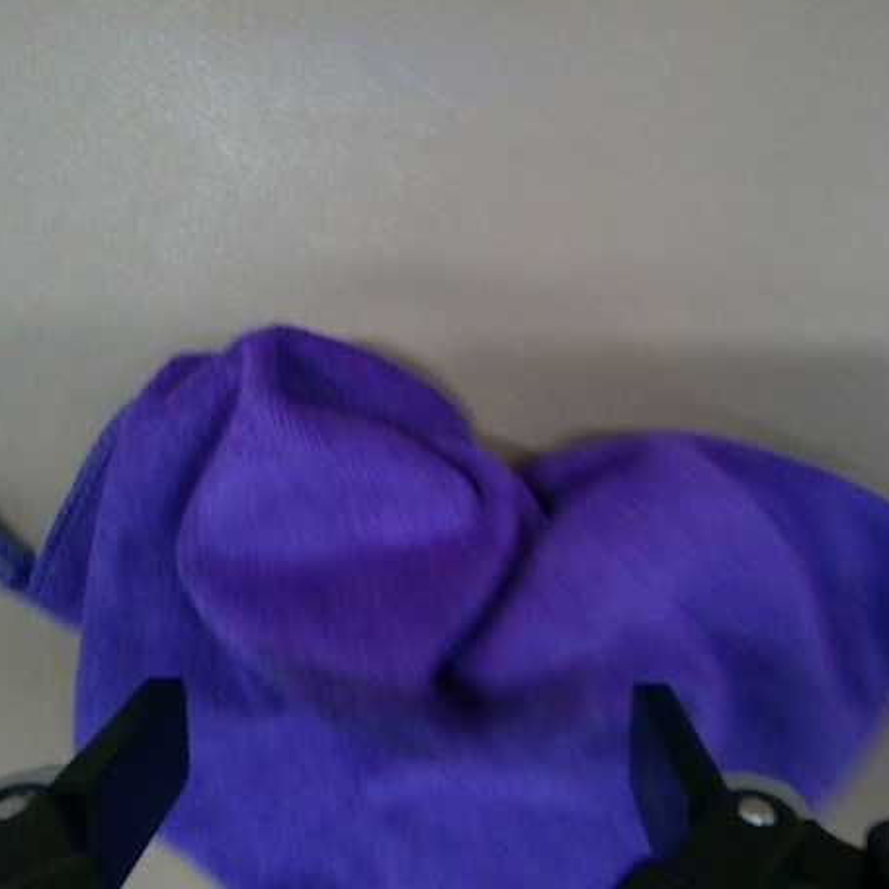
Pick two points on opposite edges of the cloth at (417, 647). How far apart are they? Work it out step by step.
Actual size ~ 22.5 cm
Edges: (42, 550), (855, 760)
Apparent size = sqrt((855 - 42)**2 + (760 - 550)**2) = 840 px
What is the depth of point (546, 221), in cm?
18.7
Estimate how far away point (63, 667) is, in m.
0.224
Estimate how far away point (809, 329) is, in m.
0.187
